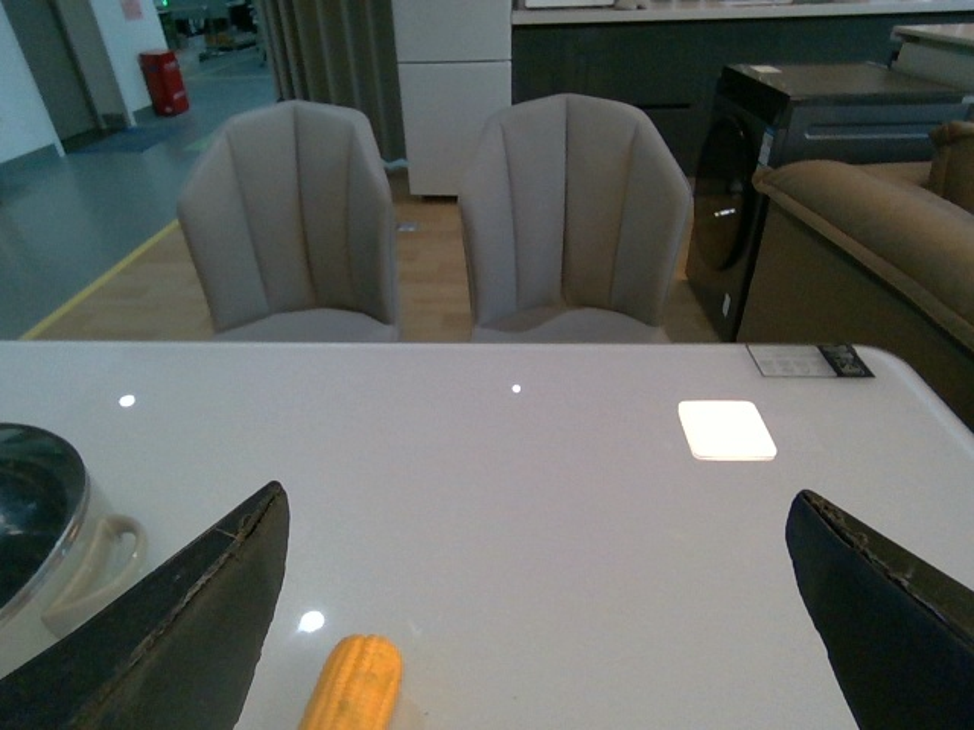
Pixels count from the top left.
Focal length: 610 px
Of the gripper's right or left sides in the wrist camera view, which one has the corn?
left

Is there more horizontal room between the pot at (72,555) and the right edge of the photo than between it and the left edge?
yes

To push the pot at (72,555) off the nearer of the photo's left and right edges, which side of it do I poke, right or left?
right

